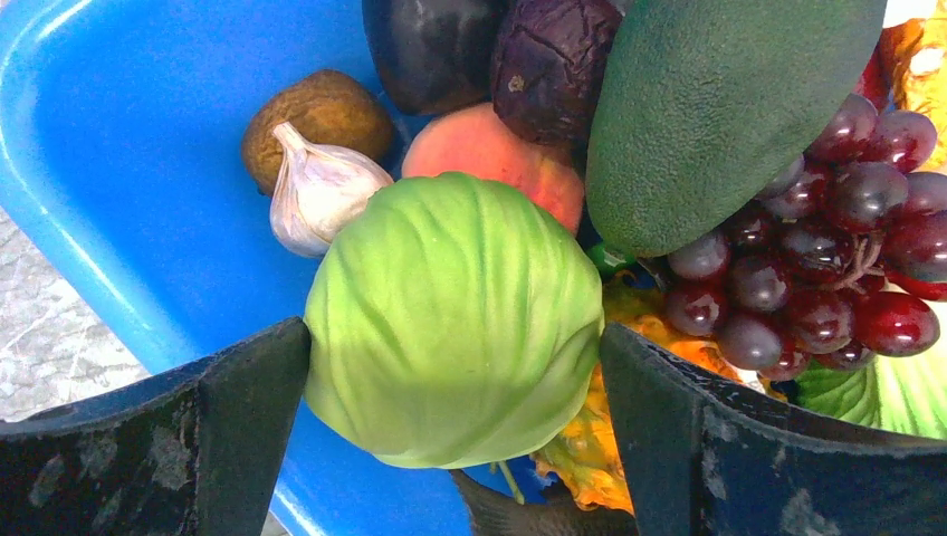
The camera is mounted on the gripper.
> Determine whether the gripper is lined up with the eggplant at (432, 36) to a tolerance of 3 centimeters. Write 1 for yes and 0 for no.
0
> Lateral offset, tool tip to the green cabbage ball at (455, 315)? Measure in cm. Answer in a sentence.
The side offset from the fingertips to the green cabbage ball at (455, 315) works out to 0.2 centimeters right.
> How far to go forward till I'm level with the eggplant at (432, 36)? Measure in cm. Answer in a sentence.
The remaining forward travel before the fingers are even with the eggplant at (432, 36) is 9.1 centimeters.
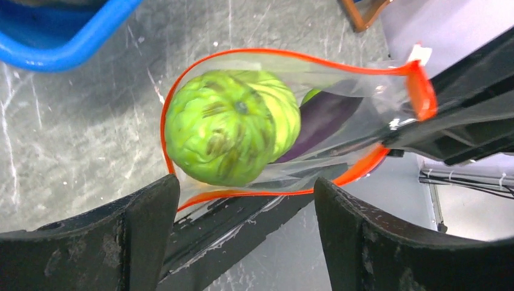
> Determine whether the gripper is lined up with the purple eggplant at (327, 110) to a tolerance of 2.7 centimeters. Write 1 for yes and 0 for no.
0
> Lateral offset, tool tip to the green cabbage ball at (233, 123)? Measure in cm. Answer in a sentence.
The side offset from the fingertips to the green cabbage ball at (233, 123) works out to 0.7 centimeters left.
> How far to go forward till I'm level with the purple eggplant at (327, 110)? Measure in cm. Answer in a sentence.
The remaining forward travel before the fingers are even with the purple eggplant at (327, 110) is 6.0 centimeters.
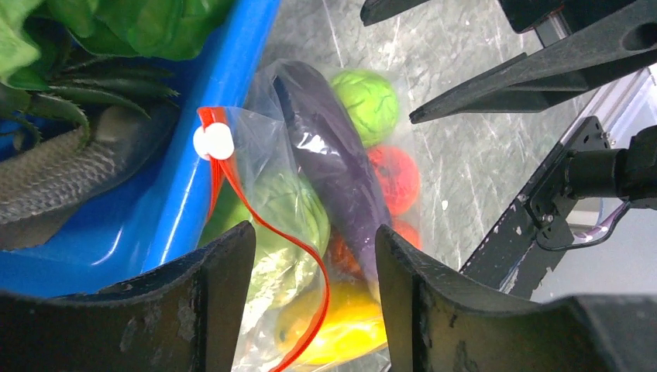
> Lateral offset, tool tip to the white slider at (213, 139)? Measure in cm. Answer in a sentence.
The side offset from the fingertips to the white slider at (213, 139) works out to 4.3 centimeters left.
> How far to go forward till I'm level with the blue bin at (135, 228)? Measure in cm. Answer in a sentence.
The remaining forward travel before the fingers are even with the blue bin at (135, 228) is 4.6 centimeters.
